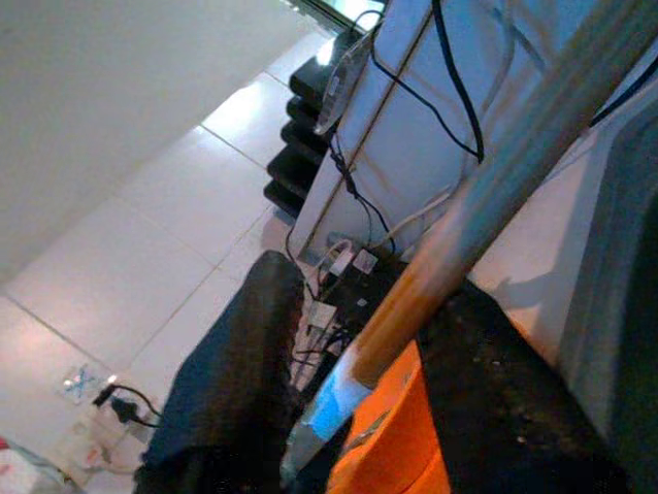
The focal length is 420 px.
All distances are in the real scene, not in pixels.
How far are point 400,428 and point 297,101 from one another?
21.23 inches

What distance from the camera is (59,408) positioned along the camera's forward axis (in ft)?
2.30

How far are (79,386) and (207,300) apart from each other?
0.26 meters

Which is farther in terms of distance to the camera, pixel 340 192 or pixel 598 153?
pixel 340 192

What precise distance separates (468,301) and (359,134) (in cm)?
49.9

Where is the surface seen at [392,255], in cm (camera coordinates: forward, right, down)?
(71.9, 11.1, 1.4)

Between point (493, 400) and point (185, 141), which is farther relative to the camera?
point (185, 141)

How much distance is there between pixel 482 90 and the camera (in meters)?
0.42

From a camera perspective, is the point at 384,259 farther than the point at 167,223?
No

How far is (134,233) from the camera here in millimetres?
862

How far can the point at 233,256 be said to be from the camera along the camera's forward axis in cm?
88.8

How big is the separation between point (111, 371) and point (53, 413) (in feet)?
0.34

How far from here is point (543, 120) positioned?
68 mm

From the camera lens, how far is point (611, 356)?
211 millimetres

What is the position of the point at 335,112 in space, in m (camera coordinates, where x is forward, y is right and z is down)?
(0.509, 0.009, -0.166)

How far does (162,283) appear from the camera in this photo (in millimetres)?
830

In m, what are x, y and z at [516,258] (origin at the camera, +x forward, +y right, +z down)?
(0.377, 0.172, 0.010)

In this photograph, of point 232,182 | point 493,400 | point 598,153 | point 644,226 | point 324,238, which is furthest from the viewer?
point 232,182

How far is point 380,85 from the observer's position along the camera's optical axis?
47.4 cm

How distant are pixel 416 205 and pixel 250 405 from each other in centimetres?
57.5

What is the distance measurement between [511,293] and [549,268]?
0.137 ft

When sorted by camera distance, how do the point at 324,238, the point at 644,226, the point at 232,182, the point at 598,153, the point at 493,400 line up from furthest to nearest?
the point at 232,182 > the point at 324,238 > the point at 598,153 > the point at 644,226 > the point at 493,400

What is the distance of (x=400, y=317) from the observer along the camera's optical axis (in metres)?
0.08
